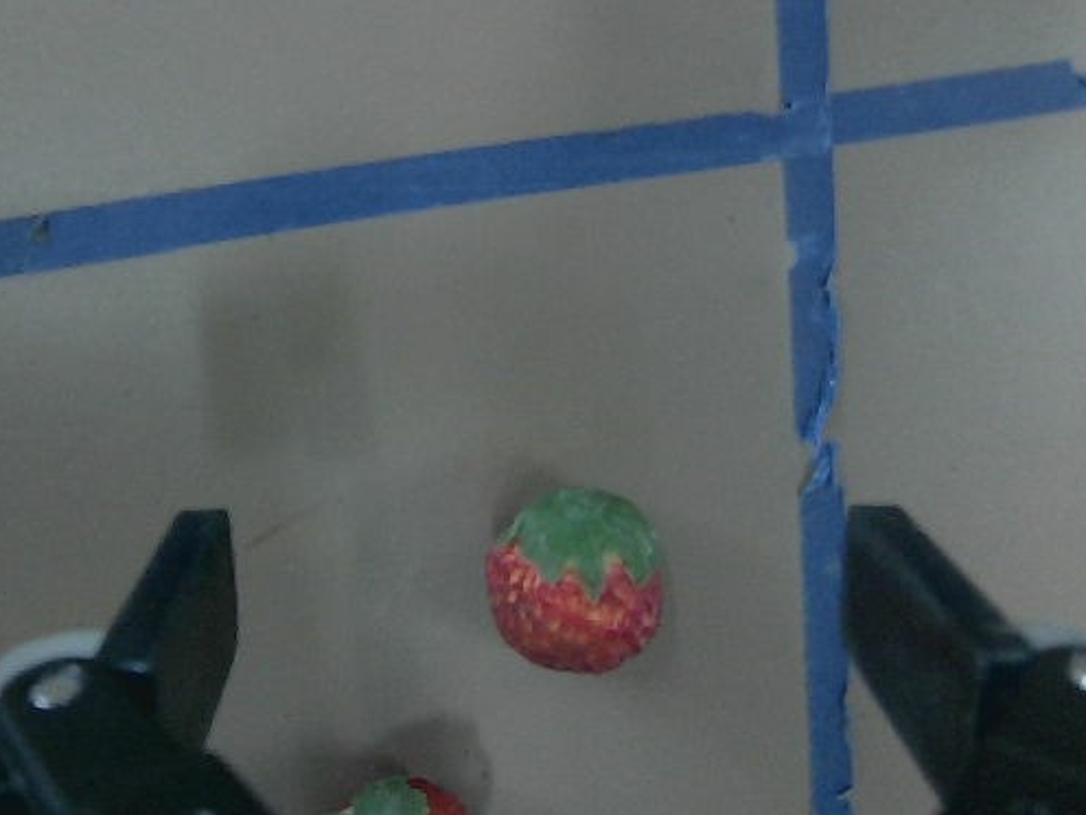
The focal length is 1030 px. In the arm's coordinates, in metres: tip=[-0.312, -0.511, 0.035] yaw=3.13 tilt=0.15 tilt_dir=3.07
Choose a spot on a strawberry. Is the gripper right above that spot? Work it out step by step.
Strawberry: pixel (572, 568)
Where the gripper would land: (496, 452)
Gap right in the image ≈ 0.009 m
Gap up in the image ≈ -0.012 m
Image right, in the arm's axes = (cos(yaw), sin(yaw)) = (cos(3.13), sin(3.13)) = (-1.000, 0.012)
Image up, in the arm's axes = (-sin(yaw), cos(yaw)) = (-0.012, -1.000)
Move = gap right * image right + gap up * image up = 0.009 * (-1.000, 0.012) + (-0.012) * (-0.012, -1.000) = (-0.009, 0.012) m
Target = tip + move = (-0.312, -0.511) + (-0.009, 0.012) = (-0.321, -0.499) m
Length of the move = sqrt((-0.009)^2 + 0.012^2) = 0.015 m
Lined up (within 0.02 m)? 0.015 < 0.02, so yes
